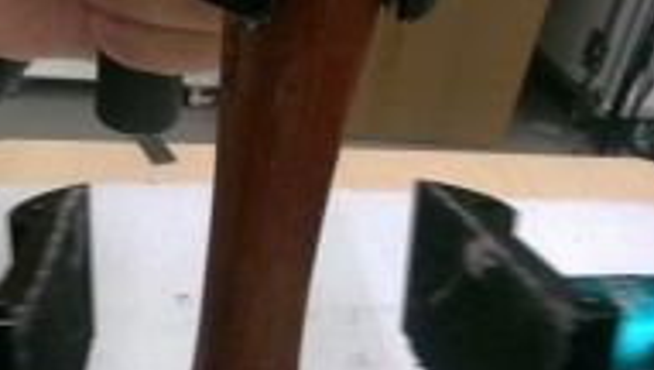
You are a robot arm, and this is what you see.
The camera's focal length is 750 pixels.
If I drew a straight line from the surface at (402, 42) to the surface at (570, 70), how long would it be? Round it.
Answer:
About 0.6 m.
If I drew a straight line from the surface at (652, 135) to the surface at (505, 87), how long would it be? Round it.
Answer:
About 0.4 m.
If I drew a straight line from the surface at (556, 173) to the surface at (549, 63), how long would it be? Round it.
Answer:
About 1.8 m.
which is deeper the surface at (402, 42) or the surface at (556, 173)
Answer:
The surface at (402, 42).
